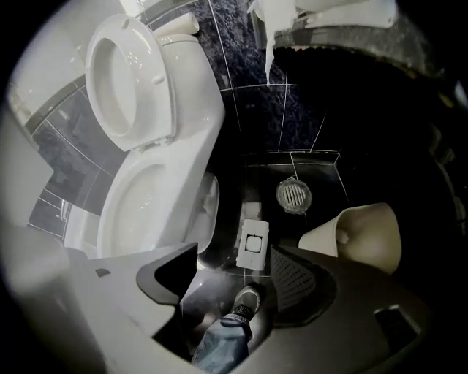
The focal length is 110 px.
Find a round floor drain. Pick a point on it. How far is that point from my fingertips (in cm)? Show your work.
Where the fingertips would meet: at (227, 241), depth ≈ 10.7 cm
Round floor drain: at (294, 194), depth ≈ 56.1 cm
Forward = object depth − fingertip depth = 56.1 − 10.7 = 45.4 cm
Right of the fingertips ≈ 33.2 cm
Down from the fingertips ≈ -2.4 cm
Distance = √(forward² + right² + down²) = √(45.4² + 33.2² + (-2.4)²) = 56.3 cm
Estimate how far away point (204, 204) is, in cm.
57.0
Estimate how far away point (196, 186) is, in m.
0.253
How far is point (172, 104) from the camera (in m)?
0.202
